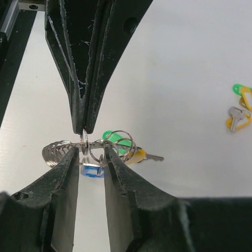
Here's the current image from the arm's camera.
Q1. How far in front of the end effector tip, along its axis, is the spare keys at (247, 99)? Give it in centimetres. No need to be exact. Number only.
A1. 20

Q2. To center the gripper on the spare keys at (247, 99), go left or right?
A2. right

